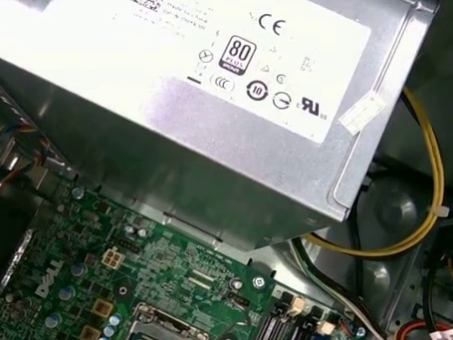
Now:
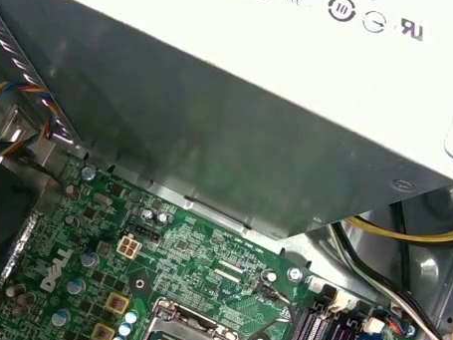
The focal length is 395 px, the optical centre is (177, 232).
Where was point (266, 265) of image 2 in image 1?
[234, 274]
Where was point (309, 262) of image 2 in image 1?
[273, 271]
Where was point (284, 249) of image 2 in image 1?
[251, 260]
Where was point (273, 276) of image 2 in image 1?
[239, 284]
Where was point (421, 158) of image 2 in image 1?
[314, 204]
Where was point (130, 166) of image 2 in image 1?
[115, 185]
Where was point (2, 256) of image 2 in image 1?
[2, 268]
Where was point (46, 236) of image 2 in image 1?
[40, 249]
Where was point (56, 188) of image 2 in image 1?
[49, 207]
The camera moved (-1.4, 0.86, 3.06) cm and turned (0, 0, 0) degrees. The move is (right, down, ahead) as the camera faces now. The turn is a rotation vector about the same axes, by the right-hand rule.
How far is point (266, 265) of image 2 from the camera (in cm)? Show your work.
Match in image 1: (234, 274)
Lens distortion: small
With the camera's turn undone = (234, 274) rotated by (0, 0, 0) degrees = (234, 274)
Disparity in x = 234 - 266 = -32 px
Pixels from centre = 234 - 177 = 57 px
Depth = (focal length * move right - pixels from centre * move ahead) / disparity = (395 * (-1.4) - 57 * 3.06) / (-32) = (-553 - 174.42) / (-32) = -727.42 / (-32) = 22.7 cm
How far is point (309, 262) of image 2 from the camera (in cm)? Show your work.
Match in image 1: (273, 271)
Lens distortion: small
With the camera's turn undone = (273, 271) rotated by (0, 0, 0) degrees = (273, 271)
Disparity in x = 273 - 309 = -36 px
Pixels from centre = 273 - 177 = 96 px
Depth = (focal length * move right - pixels from centre * move ahead) / disparity = (395 * (-1.4) - 96 * 3.06) / (-36) = (-553 - 293.76) / (-36) = -846.76 / (-36) = 23.5 cm
